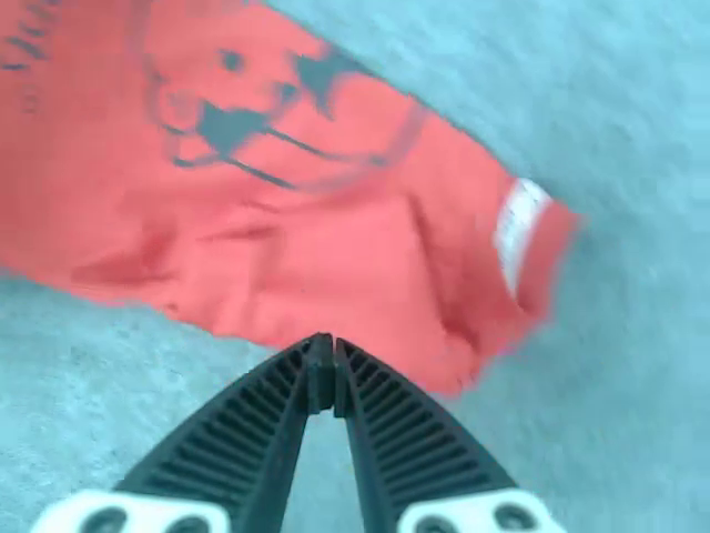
Find the distance between the surface at [64, 97] and the camera. 21.3 centimetres
Find the distance between the surface at [386, 89] and the camera. 23.0 centimetres
Find the distance between the surface at [234, 426] and the camera. 9.7 centimetres
